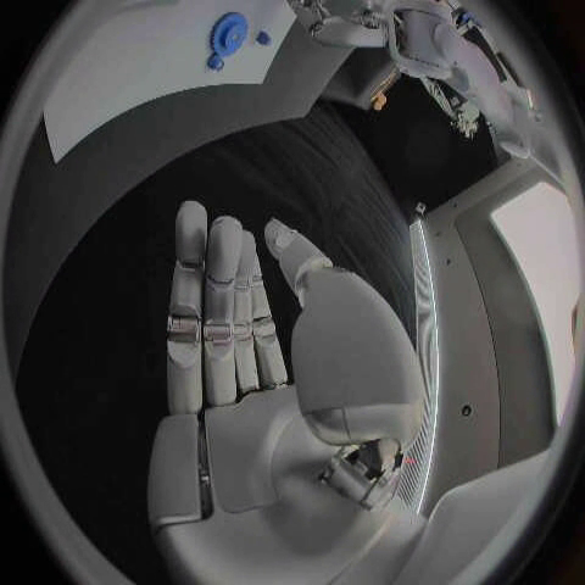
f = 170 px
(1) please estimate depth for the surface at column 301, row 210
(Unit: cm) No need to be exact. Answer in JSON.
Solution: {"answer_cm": 88}
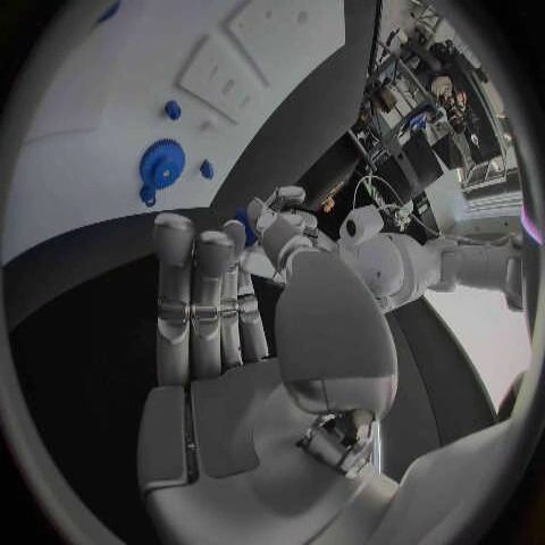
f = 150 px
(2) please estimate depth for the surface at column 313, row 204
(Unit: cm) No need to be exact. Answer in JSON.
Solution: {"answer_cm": 129}
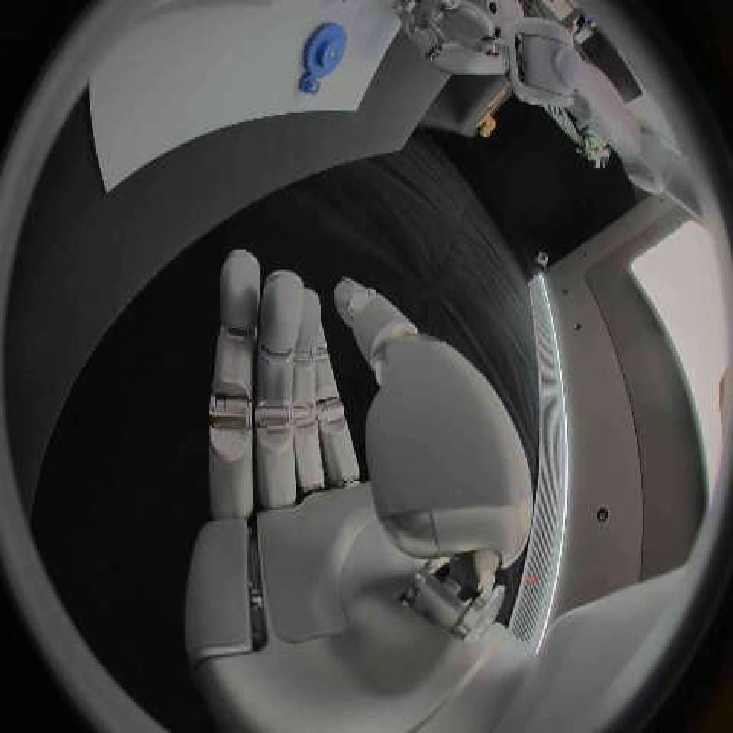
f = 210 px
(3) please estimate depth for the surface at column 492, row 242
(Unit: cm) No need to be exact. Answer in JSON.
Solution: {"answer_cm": 163}
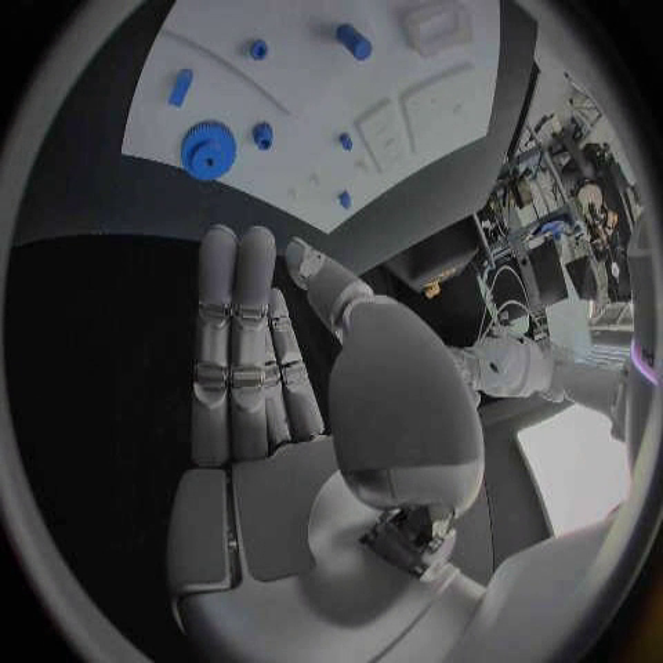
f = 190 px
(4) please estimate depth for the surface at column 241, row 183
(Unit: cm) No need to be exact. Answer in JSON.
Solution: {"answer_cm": 21}
